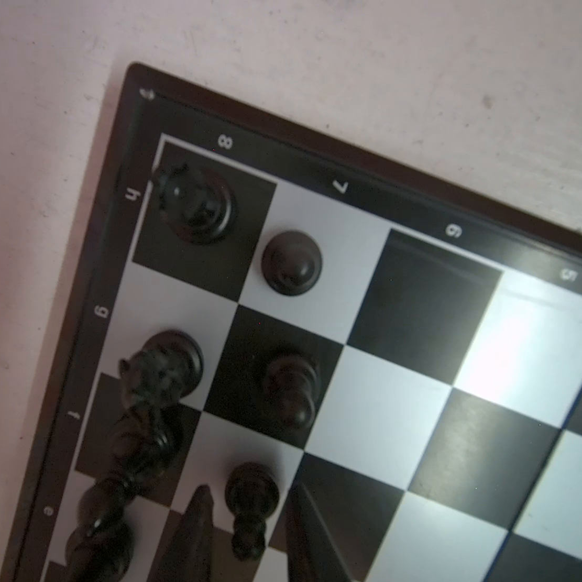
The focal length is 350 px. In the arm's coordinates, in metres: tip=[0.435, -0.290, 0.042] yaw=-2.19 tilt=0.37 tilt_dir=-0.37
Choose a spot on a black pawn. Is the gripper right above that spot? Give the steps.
Black pawn: at (252, 490)
Spot straight below the gripper: (243, 507)
Offset right in the picture: about 0.002 m
Offset up in the picture: about 0.003 m
Picture right, in the arm's axes = (cos(yaw), sin(yaw)) = (cos(-2.19), sin(-2.19)) = (-0.580, -0.814)
Picture up, in the arm's axes = (-sin(yaw), cos(yaw)) = (0.814, -0.580)
Move = offset right * picture right + offset up * picture up = 0.002 * (-0.580, -0.814) + 0.003 * (0.814, -0.580) = (0.001, -0.003) m
New position = tip + move = (0.435, -0.290) + (0.001, -0.003) = (0.436, -0.293) m
Distance to move = sqrt(0.001^2 + (-0.003)^2) = 0.003 m
Lined up (within 0.02 m)? 0.003 < 0.02, so yes
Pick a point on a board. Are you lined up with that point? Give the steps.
Board: at (517, 461)
Spot straight below the gripper: (243, 507)
Offset right in the picture: about 0.077 m
Offset up in the picture: about 0.009 m
Picture right, in the arm's axes = (cos(yaw), sin(yaw)) = (cos(-2.19), sin(-2.19)) = (-0.580, -0.814)
Picture up, in the arm's axes = (-sin(yaw), cos(yaw)) = (0.814, -0.580)
Move = offset right * picture right + offset up * picture up = 0.077 * (-0.580, -0.814) + 0.009 * (0.814, -0.580) = (-0.037, -0.068) m
New position = tip + move = (0.435, -0.290) + (-0.037, -0.068) = (0.398, -0.358) m
Distance to move = sqrt((-0.037)^2 + (-0.068)^2) = 0.077 m
Lined up (within 0.02 m)? 0.077 >= 0.02, so no
